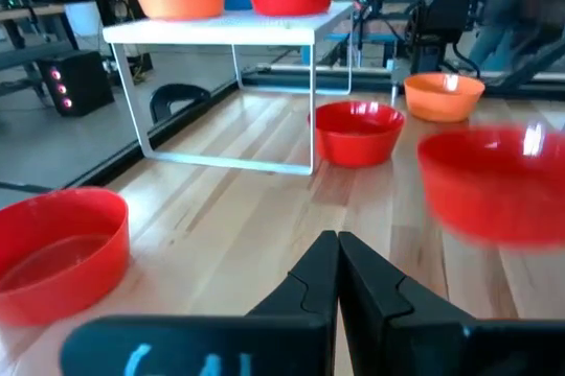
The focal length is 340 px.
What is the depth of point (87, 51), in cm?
276.4
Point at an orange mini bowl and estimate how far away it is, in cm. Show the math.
Pixel: (437, 104)
Endpoints: (406, 97), (479, 97)
Apparent size = 479 - 406 = 73 px
Physical size: about 10.3 cm
Depth = focal length * physical size / apparent size = 340 * 10.3 / 73 = 48.0 cm
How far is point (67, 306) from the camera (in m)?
0.228
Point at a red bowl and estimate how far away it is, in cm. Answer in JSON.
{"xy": [51, 241], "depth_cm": 28.8}
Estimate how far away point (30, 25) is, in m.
2.671
